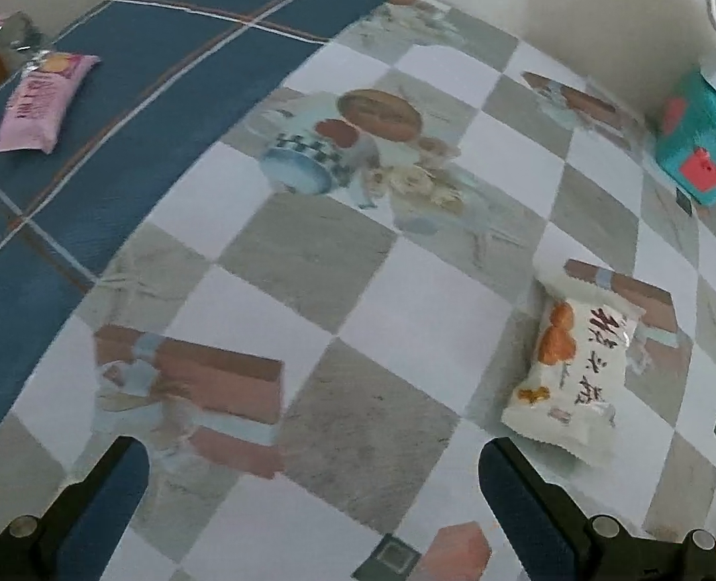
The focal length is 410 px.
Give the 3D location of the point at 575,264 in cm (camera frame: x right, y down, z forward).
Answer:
(12.4, -1.7, 20.7)

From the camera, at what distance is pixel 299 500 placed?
0.148m

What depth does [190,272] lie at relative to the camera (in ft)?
0.592

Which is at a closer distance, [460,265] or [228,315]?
[228,315]

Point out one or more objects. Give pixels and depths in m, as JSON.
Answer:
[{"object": "white snack packet", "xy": [575, 378], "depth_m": 0.163}]

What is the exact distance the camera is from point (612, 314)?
0.180 meters

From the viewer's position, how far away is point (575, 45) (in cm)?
28.1

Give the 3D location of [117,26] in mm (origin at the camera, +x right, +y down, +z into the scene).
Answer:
(-208, -252, 268)

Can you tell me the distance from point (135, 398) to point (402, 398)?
0.384ft

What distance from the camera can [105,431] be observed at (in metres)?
0.147

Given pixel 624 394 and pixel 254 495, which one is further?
pixel 624 394

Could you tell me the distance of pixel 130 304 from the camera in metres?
0.171

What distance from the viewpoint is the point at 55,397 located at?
14.8 centimetres

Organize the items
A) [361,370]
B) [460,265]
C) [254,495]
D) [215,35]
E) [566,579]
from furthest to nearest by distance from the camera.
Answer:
[215,35] → [460,265] → [361,370] → [254,495] → [566,579]

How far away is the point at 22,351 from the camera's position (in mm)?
153

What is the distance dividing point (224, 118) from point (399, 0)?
0.209 m

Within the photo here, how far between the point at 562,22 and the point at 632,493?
0.361 m

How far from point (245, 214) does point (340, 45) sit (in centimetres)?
16.1
